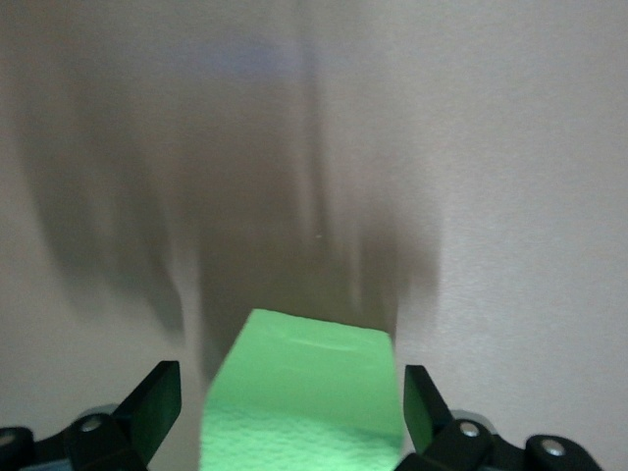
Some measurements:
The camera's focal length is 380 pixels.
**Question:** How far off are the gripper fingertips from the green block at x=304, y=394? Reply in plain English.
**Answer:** The gap from the gripper tips to the green block at x=304, y=394 is around 5 centimeters.

